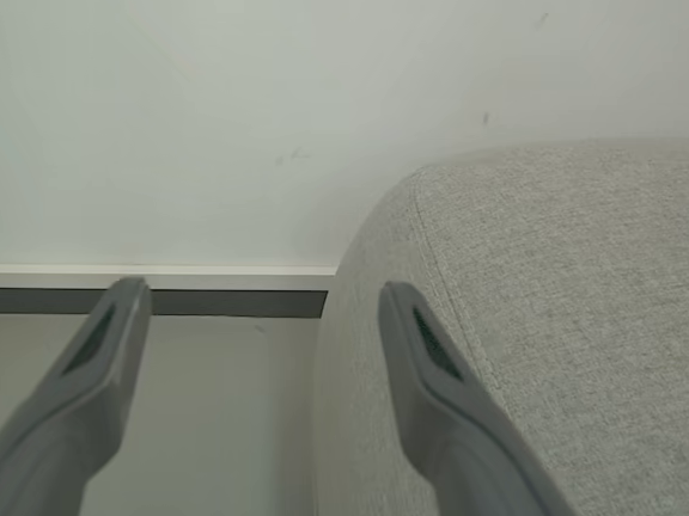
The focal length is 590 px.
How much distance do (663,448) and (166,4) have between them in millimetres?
474

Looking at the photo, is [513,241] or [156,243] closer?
[513,241]

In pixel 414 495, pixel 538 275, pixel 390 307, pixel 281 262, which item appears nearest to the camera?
pixel 390 307

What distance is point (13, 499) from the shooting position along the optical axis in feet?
0.204

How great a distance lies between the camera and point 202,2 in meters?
0.483

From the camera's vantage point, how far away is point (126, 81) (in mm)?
513

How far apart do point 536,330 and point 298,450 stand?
1.279 feet

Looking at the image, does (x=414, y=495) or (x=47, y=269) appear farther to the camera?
(x=47, y=269)

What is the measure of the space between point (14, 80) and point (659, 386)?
54.3cm

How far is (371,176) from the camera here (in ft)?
1.971

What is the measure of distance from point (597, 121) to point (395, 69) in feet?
0.681

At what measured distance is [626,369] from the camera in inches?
7.67

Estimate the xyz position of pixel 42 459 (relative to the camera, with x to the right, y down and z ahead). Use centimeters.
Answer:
(-3.8, 2.5, 6.8)

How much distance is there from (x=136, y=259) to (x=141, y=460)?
22.0 cm

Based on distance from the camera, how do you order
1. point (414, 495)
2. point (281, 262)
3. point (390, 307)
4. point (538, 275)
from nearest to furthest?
point (390, 307), point (414, 495), point (538, 275), point (281, 262)

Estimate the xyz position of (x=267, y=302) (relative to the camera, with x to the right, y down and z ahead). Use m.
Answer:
(-0.093, 0.053, 0.679)

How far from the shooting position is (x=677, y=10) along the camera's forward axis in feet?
1.758

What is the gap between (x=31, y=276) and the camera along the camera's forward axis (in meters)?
0.613

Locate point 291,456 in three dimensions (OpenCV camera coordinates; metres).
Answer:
(-0.052, 0.188, 0.547)

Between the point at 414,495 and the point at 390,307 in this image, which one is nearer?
the point at 390,307

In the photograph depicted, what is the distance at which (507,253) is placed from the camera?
25.1cm

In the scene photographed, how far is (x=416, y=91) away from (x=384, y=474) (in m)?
0.409

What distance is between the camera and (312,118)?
21.92 inches
